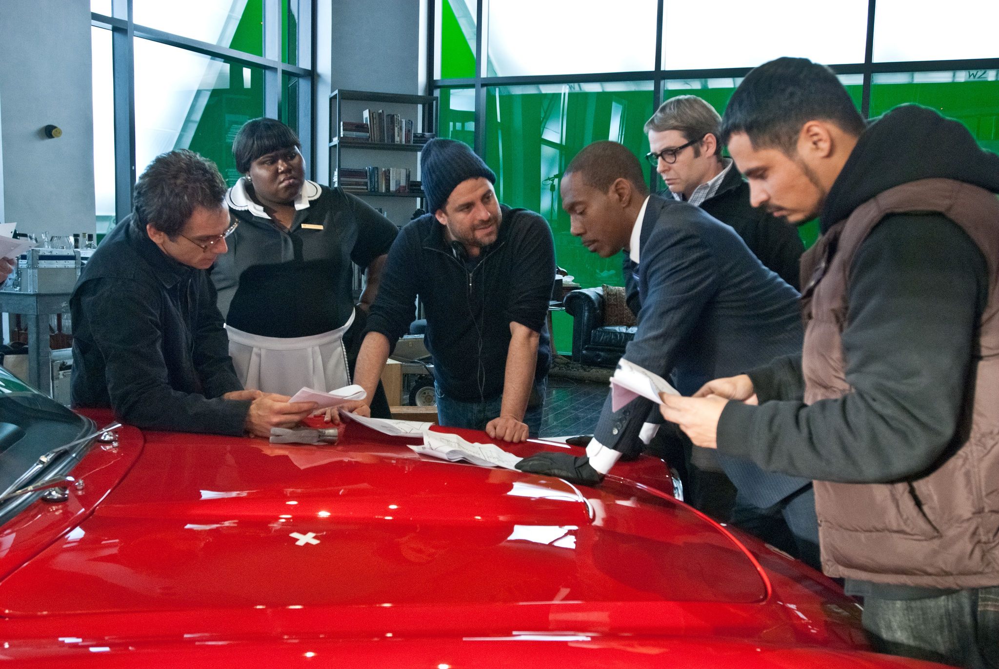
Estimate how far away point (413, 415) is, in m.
4.15
